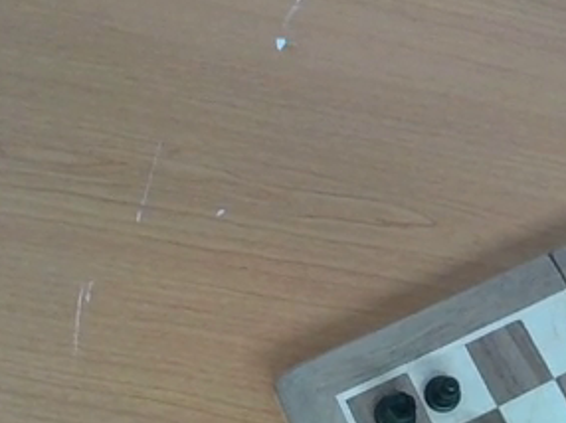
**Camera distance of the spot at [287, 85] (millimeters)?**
About 422 mm.

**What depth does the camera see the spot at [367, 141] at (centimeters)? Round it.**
About 41 cm.

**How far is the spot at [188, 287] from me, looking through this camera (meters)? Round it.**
About 0.37 m.

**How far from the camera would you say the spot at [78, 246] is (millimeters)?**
About 382 mm.

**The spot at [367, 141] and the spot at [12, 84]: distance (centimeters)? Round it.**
About 19 cm.

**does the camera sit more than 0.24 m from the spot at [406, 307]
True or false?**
True.

